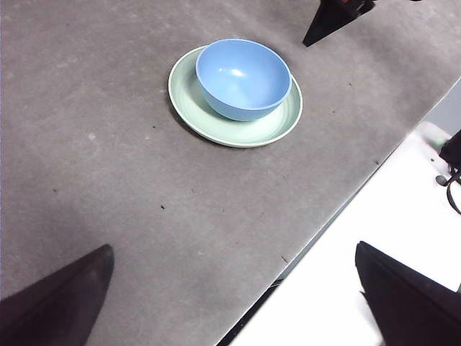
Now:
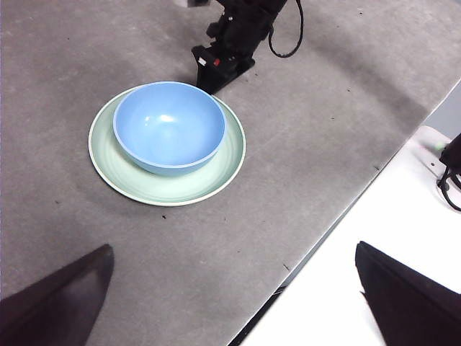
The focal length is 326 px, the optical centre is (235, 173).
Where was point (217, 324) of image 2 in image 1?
[214, 314]
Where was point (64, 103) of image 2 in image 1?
[63, 91]
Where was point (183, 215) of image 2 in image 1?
[182, 206]
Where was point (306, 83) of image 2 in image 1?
[307, 76]
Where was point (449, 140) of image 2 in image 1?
[449, 136]
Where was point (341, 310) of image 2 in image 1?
[338, 302]
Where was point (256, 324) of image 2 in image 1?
[253, 314]
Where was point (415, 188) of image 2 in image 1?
[414, 183]
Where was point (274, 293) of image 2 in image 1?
[271, 285]
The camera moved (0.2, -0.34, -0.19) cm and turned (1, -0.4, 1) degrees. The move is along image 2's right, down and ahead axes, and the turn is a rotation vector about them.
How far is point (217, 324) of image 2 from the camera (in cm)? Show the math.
Match in image 1: (214, 314)
Lens distortion: small
Corrected for the turn = (214, 314) rotated by (-1, 0.4, -1) degrees = (219, 321)
Parallax in y = 321 - 324 = -3 px, too small to triangulate
Depth by eye ~ 34.3 cm
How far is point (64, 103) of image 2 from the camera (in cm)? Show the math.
Match in image 1: (63, 91)
Lens distortion: small
Corrected for the turn = (63, 91) rotated by (-1, 0.4, -1) degrees = (65, 100)
Parallax in y = 100 - 103 = -3 px, too small to triangulate
Depth by eye ~ 46.1 cm
